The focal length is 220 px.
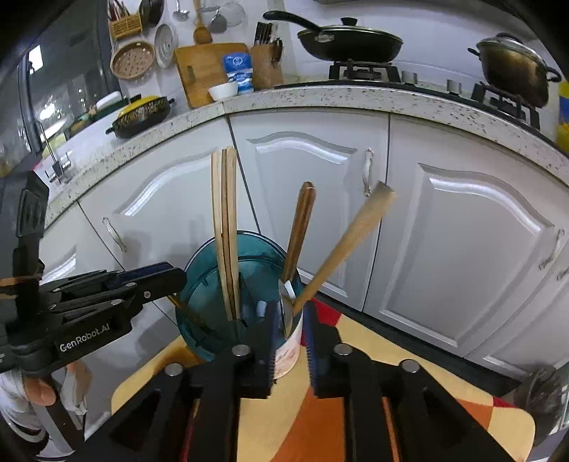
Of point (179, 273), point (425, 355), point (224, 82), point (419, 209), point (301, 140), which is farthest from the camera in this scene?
point (224, 82)

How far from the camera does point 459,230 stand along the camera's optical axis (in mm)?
336

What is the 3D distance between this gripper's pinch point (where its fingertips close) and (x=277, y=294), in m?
0.090

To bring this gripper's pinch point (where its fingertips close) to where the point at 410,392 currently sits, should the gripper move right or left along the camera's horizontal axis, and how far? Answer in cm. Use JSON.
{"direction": "right", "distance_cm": 4.0}

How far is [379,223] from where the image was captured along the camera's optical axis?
0.472 meters

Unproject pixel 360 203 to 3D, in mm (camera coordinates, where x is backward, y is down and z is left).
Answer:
(-470, -110, -166)

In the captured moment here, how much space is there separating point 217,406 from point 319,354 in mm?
47

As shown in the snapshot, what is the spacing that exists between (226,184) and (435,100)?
0.323 metres

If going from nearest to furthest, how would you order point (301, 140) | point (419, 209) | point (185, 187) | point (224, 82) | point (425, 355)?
point (419, 209) < point (301, 140) < point (185, 187) < point (425, 355) < point (224, 82)

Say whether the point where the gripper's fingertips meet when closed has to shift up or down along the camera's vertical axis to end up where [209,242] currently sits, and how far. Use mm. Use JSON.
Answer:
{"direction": "up", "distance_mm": 46}

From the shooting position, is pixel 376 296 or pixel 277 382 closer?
pixel 277 382

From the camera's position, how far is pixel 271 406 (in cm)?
21.2

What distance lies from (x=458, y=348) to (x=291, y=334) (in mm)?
716

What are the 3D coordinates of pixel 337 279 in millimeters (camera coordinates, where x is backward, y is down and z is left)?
(-724, 93, -171)

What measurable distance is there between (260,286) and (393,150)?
0.336m

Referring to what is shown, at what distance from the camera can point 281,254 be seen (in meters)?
0.204

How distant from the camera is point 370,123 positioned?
0.329m

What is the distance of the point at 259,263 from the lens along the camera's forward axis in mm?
228

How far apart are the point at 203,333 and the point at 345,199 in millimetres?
422

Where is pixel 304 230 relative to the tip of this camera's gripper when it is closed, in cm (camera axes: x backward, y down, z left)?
(-2.8, -5.2, -1.1)

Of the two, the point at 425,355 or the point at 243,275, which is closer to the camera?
the point at 243,275

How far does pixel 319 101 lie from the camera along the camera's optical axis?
338 mm

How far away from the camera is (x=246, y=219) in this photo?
770mm

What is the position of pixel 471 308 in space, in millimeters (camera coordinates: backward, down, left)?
(-406, 145, -480)

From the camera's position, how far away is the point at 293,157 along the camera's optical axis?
50.4 cm

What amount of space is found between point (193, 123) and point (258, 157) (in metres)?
0.209
